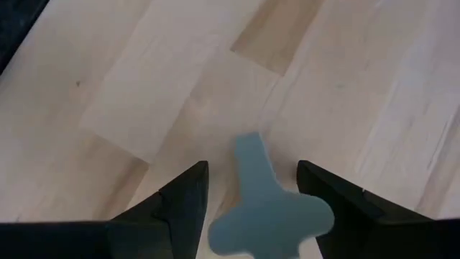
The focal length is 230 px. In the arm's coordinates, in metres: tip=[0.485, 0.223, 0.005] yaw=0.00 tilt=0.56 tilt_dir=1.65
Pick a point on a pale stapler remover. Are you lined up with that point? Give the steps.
Pale stapler remover: at (262, 205)
Where the gripper would land: (257, 169)
Error right in the picture ~ 0.000 m
Error up in the picture ~ -0.012 m
Picture right, in the arm's axes = (cos(yaw), sin(yaw)) = (cos(0.00), sin(0.00)) = (1.000, 0.000)
Picture up, in the arm's axes = (-sin(yaw), cos(yaw)) = (0.000, 1.000)
Move = error right * picture right + error up * picture up = 0.000 * (1.000, 0.000) + (-0.012) * (0.000, 1.000) = (0.000, -0.012) m
Goal = tip + move = (0.485, 0.223) + (0.000, -0.012) = (0.485, 0.211) m
Distance to move = sqrt(0.000**2 + (-0.012)**2) = 0.012 m
Lined up (within 0.02 m)? 0.012 < 0.02, so yes
